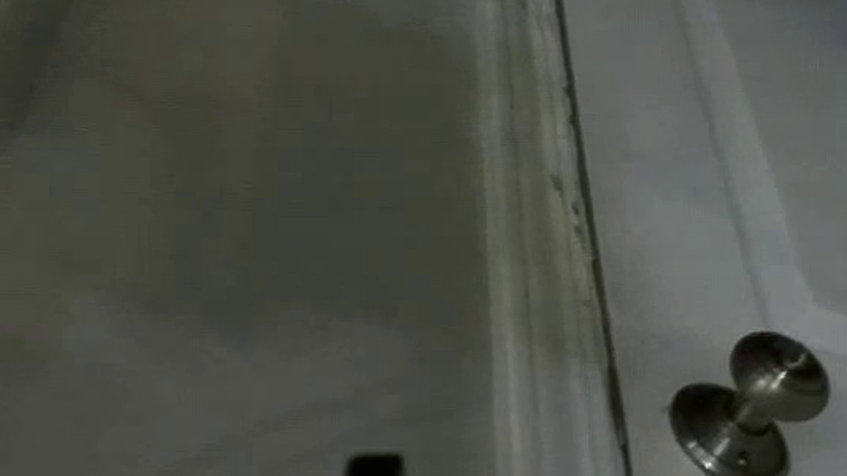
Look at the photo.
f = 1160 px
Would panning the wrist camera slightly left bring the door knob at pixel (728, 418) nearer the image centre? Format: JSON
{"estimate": "no"}
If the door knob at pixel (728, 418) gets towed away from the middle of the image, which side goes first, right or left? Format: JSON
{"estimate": "right"}
